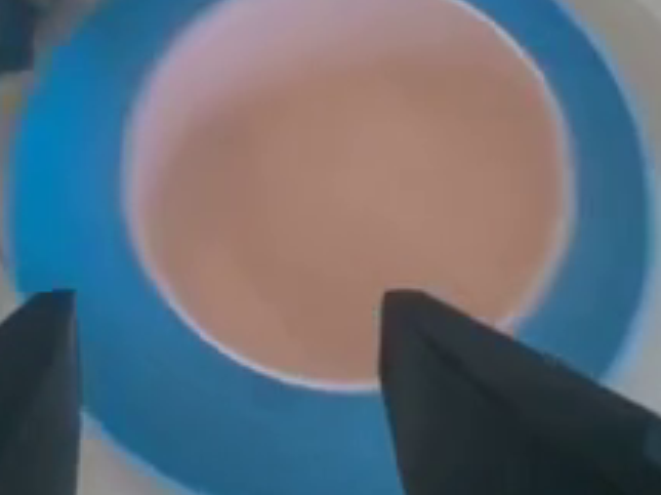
The estimated depth of pixel 348,195 from the camera is 420 mm.
The depth of pixel 410,364 is 100 mm.
The distance separating pixel 244,142 and pixel 410,364 is roughly 313 mm.
A string stretched from pixel 109,299 to pixel 348,195 would measure 109 mm.
Pixel 244,142 has a depth from the camera of 406 mm.
The depth of pixel 481,204 is 389 mm.
Pixel 597,195 has a depth from the camera of 413 mm.
